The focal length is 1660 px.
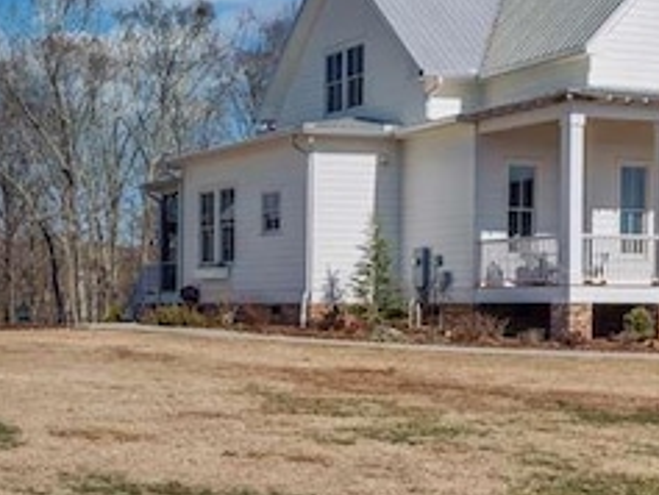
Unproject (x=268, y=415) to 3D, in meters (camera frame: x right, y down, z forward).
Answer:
(-0.56, 1.53, 15.24)

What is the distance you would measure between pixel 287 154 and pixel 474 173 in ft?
15.0

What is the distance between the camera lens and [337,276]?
107ft

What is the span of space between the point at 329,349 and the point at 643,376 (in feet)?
19.7

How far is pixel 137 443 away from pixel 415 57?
20.9 meters

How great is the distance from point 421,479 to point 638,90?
20076mm

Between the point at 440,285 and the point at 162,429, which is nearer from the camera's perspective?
the point at 162,429

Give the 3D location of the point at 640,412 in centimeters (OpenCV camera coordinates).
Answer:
(310, 164, 1664)

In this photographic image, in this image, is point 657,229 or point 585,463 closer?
point 585,463

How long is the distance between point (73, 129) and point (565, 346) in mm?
39708

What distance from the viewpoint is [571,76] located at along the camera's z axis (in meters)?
30.9

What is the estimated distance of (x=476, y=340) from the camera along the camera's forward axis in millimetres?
28027

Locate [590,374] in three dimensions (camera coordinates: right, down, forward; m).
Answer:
(3.38, 1.63, 21.58)

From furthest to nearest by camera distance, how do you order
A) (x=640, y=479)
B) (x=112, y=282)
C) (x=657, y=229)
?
1. (x=112, y=282)
2. (x=657, y=229)
3. (x=640, y=479)

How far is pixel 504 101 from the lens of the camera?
32.8 meters

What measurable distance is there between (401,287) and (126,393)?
1665 cm

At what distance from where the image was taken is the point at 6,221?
67563mm

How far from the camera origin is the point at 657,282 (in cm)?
2886

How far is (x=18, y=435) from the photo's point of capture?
517 inches

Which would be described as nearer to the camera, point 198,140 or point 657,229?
point 657,229

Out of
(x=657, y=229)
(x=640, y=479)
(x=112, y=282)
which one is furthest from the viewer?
(x=112, y=282)

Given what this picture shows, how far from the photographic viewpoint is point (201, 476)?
1167 centimetres

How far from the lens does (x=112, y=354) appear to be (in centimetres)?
2253
